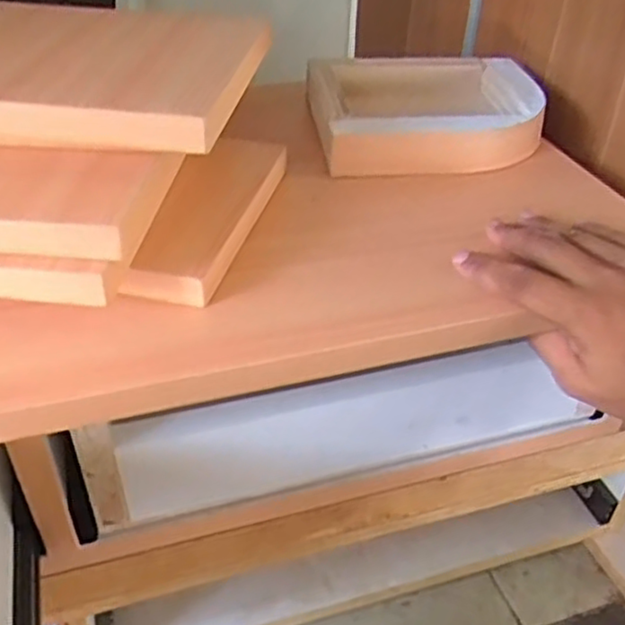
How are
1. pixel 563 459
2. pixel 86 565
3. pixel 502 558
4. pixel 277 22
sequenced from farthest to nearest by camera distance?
pixel 277 22 → pixel 502 558 → pixel 563 459 → pixel 86 565

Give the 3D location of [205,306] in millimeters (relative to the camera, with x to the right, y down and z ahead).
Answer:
(-56, -3, 359)

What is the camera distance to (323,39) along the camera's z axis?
1033 mm

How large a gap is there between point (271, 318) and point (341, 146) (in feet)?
0.504

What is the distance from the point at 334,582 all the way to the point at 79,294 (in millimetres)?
408

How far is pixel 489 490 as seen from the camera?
54.9 centimetres

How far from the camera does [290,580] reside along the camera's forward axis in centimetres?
61.7

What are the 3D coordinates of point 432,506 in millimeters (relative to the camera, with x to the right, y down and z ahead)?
(91, 148, 527)

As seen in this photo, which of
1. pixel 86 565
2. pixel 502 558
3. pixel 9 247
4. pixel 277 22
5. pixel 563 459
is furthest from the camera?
pixel 277 22

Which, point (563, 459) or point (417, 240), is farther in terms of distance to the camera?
point (563, 459)

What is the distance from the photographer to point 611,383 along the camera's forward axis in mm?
349

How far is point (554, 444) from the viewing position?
506mm

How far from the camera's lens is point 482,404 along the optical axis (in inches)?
17.33

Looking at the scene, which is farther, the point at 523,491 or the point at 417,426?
the point at 523,491

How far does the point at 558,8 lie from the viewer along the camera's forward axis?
500 mm

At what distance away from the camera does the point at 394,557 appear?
640 millimetres

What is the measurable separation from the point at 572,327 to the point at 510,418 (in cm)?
12.5

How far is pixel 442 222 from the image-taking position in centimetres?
44.1

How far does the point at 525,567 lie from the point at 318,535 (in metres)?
0.281

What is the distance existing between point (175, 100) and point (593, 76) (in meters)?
0.623

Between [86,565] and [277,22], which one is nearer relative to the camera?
[86,565]

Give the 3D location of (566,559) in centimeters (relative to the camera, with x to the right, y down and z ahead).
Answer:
(25.3, 24.7, 68.8)

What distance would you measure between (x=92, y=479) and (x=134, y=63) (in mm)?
235
